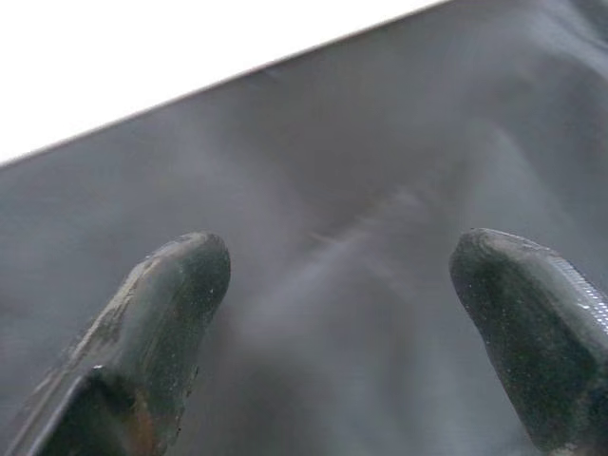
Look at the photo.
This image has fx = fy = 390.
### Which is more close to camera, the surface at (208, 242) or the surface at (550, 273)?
the surface at (550, 273)

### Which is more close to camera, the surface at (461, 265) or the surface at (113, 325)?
the surface at (113, 325)

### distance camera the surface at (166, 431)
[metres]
0.067m

